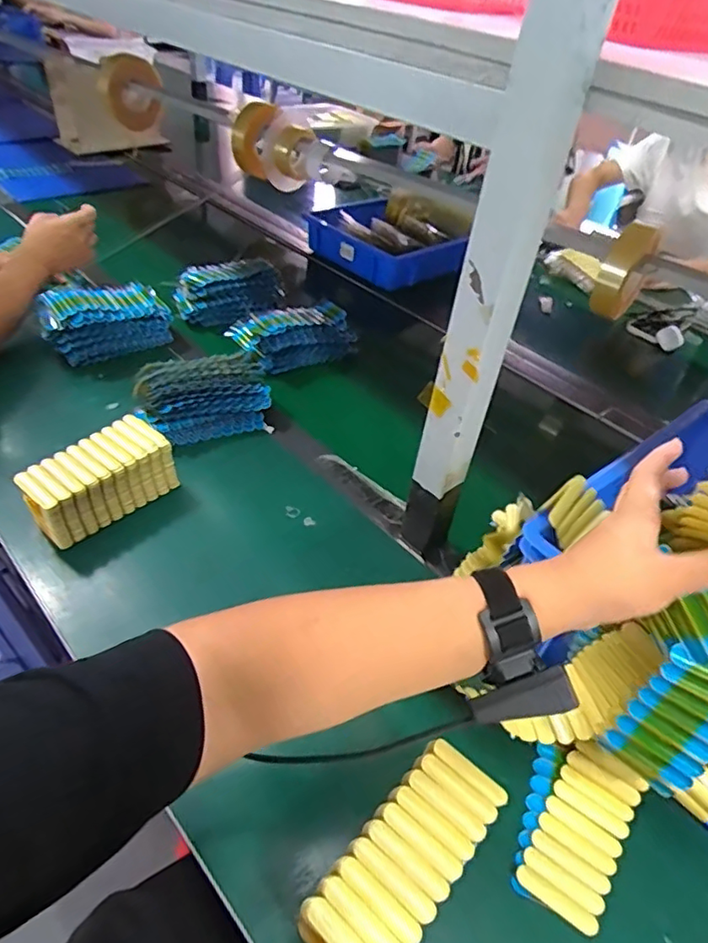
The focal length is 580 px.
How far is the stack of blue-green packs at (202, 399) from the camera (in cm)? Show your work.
Endpoints: (138, 411), (265, 383)
True span: about 18.2 cm
Apparent span = sqrt((265 - 138)^2 + (411 - 383)^2) = 130 px
Depth = focal length * true span / apparent span = 580 * 18.2 / 130 = 81.2 cm
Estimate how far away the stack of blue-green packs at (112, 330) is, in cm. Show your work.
Endpoints: (41, 334), (169, 309)
True span: about 20.5 cm
Apparent span = sqrt((169 - 41)^2 + (334 - 309)^2) = 130 px
Depth = focal length * true span / apparent span = 580 * 20.5 / 130 = 91.5 cm
